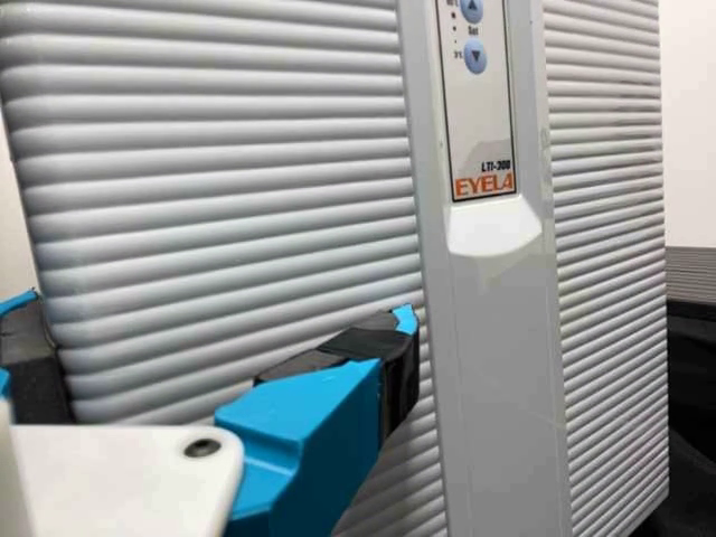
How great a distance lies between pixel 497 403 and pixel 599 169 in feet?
0.429

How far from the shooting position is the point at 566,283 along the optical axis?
24.7cm

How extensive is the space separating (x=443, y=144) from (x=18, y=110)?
14.1cm

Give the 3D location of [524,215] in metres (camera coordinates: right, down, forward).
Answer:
(0.076, -0.022, 0.225)

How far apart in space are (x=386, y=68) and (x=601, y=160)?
140 mm

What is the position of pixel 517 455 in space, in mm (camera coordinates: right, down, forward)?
(74, 87, 230)

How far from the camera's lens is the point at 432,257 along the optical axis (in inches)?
7.71

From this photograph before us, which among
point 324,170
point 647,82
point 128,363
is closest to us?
point 128,363

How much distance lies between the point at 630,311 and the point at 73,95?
28.3 cm

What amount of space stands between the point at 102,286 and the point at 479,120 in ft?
0.511

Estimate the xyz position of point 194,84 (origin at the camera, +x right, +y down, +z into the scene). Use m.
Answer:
(-0.046, -0.052, 0.146)

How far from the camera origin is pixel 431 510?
20.5 centimetres

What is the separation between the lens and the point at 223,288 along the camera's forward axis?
15.4 cm

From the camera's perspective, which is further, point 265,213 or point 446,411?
point 446,411

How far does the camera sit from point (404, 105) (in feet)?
0.610

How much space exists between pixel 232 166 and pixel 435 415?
126 millimetres

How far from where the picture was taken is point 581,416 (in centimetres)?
26.0

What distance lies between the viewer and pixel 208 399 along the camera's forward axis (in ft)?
0.504

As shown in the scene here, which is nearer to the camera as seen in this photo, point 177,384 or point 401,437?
point 177,384

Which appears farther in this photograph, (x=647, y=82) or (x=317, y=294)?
(x=647, y=82)

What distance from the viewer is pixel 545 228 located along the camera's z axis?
0.232 m

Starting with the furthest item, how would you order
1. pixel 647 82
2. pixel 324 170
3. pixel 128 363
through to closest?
pixel 647 82 → pixel 324 170 → pixel 128 363

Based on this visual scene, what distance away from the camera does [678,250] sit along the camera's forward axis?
0.592 metres
